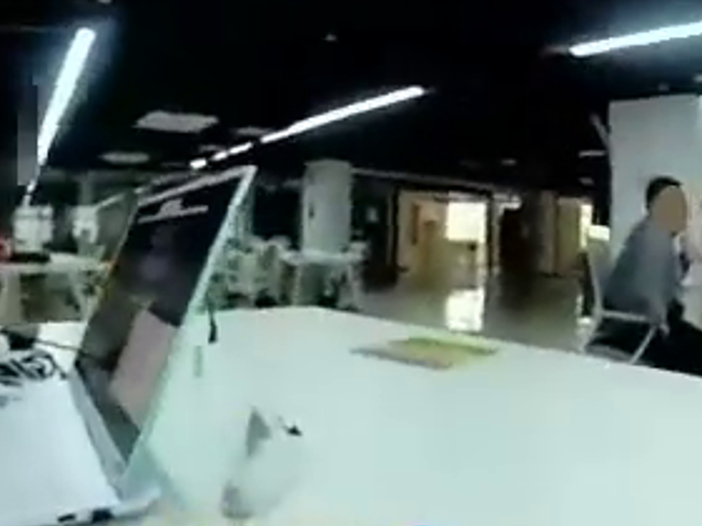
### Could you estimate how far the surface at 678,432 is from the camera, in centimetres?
roughly 48.3cm

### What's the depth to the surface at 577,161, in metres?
roughly 4.416m

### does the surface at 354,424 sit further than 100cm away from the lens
no

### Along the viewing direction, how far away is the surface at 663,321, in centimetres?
roughly 199.8cm

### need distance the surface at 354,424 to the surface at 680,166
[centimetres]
roughly 440.6cm

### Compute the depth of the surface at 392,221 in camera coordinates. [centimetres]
roughly 460.4cm

